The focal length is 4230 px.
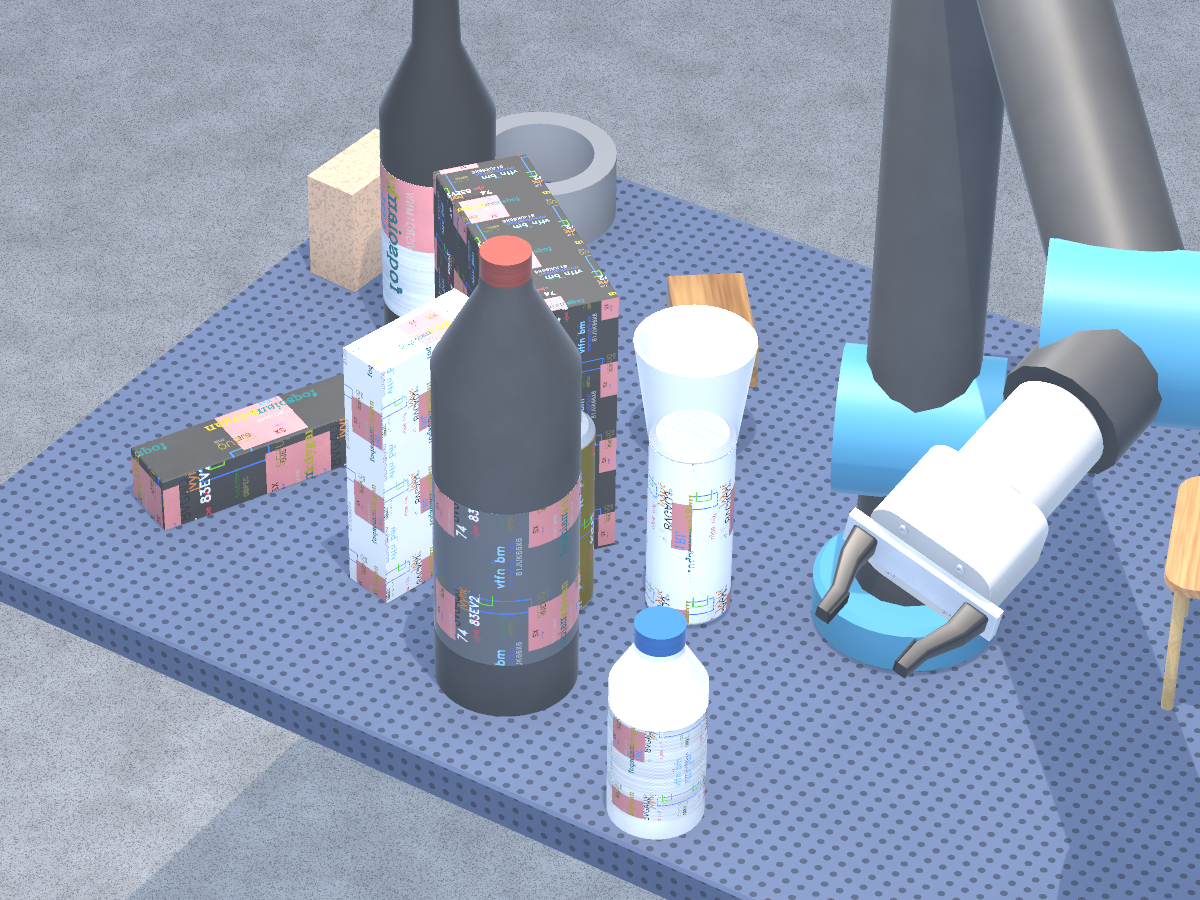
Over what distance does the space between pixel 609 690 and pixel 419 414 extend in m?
0.24

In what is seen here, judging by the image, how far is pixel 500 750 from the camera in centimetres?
252.9

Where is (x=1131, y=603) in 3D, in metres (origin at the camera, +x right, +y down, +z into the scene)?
(0.333, 0.096, 2.647)

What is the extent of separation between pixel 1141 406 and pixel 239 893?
1.63m

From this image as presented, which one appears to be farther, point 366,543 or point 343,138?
point 343,138

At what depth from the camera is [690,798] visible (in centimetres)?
245.9

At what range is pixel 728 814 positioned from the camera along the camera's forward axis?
2.49m

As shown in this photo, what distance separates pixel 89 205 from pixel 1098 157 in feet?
7.82

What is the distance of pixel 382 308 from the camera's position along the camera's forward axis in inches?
113.82

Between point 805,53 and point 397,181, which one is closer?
point 397,181

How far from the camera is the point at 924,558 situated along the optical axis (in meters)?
2.05

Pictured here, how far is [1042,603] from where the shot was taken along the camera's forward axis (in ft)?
8.68

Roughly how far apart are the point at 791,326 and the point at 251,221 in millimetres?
1593

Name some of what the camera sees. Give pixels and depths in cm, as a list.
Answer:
- cup (695, 362): 276.8 cm
- bottle (657, 730): 241.7 cm

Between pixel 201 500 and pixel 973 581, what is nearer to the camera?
pixel 973 581

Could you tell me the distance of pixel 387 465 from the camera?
2.57 meters

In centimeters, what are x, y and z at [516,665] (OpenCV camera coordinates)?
(-5.0, 12.9, 253.0)

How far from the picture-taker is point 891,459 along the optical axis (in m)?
2.51
